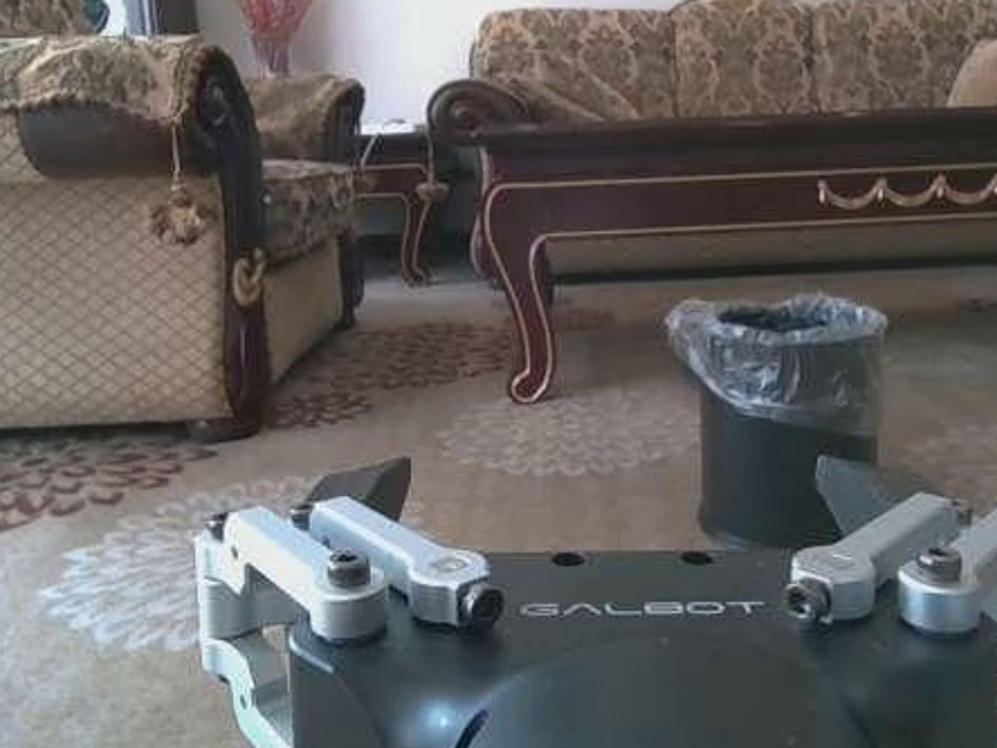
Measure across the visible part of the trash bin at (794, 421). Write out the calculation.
True span ≈ 20.7 cm
Opposite edges: (700, 426), (880, 417)
Apparent span = √((880 − 700)² + (426 − 417)²) = 180 px
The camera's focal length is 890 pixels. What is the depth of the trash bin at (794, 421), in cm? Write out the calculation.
Depth = focal length × true span / apparent span = 890 × 20.7 / 180 = 102.3 cm
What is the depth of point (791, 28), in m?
3.367
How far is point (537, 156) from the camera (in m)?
1.568
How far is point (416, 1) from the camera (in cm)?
358.2
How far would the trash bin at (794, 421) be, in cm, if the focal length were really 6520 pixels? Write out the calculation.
Depth = focal length × true span / apparent span = 6520 × 20.7 / 180 = 749.8 cm
